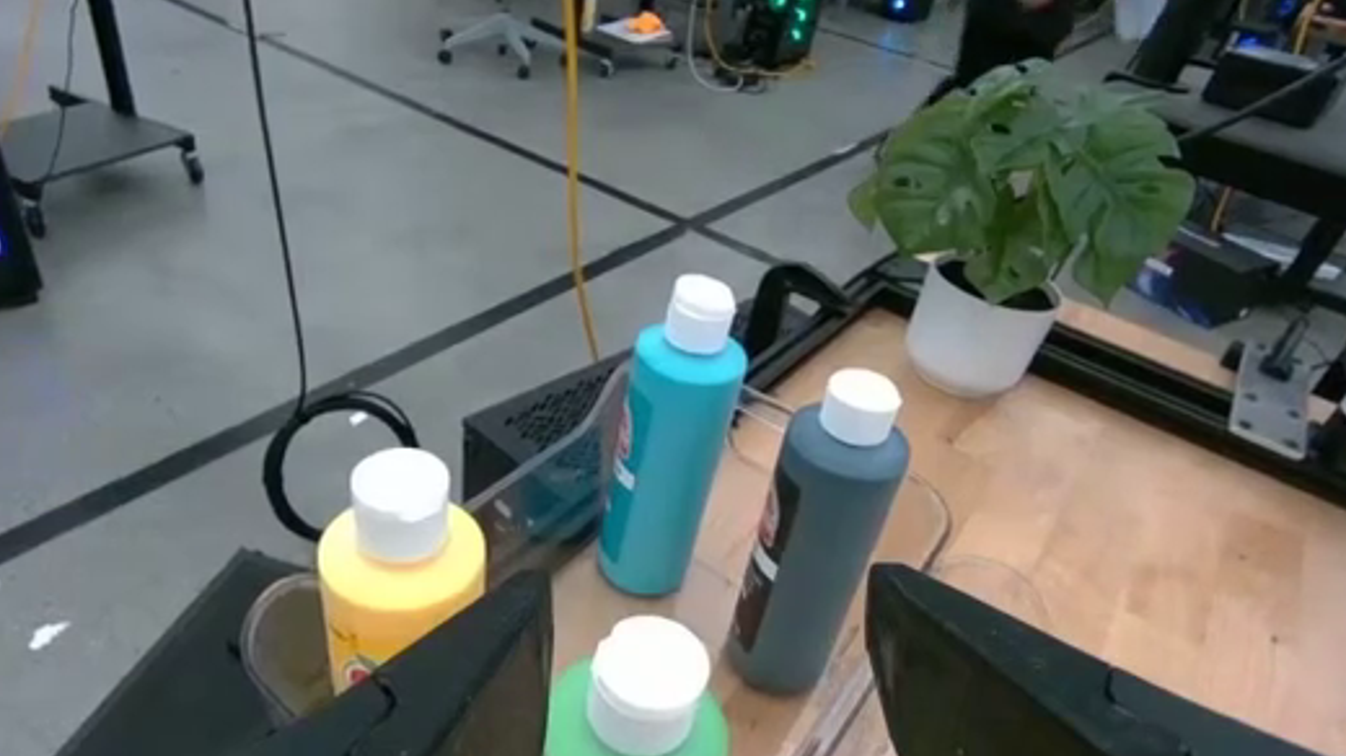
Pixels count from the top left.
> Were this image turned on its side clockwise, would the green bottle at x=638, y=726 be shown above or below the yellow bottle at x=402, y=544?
Below
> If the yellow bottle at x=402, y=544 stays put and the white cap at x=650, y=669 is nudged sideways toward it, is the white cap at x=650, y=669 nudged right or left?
Left
